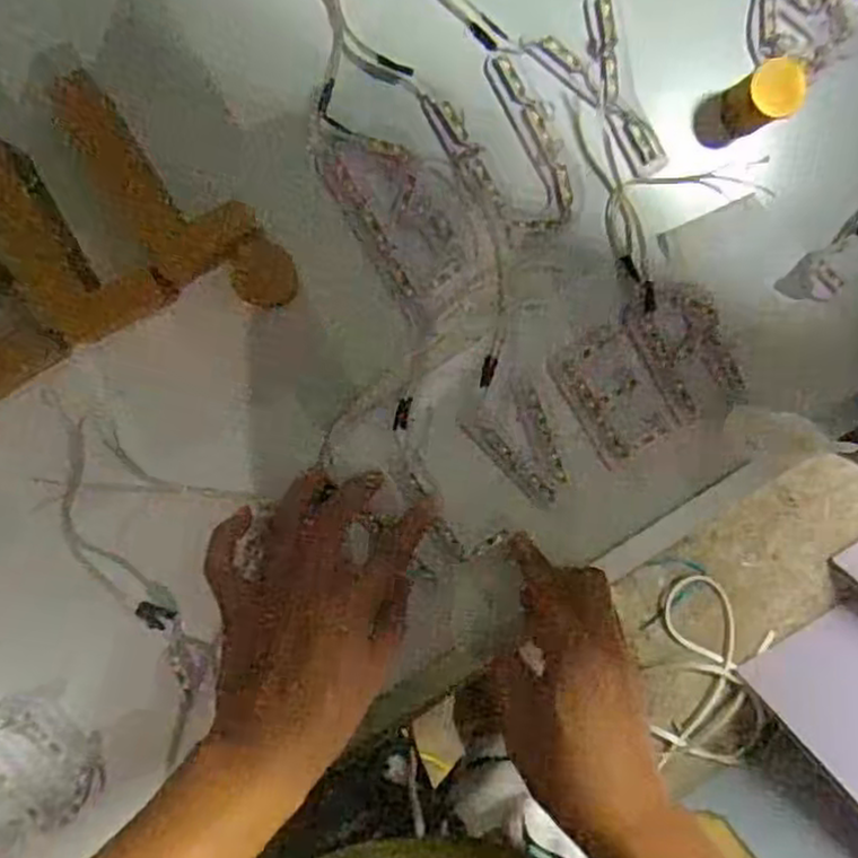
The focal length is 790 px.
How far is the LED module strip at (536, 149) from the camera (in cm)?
46.6
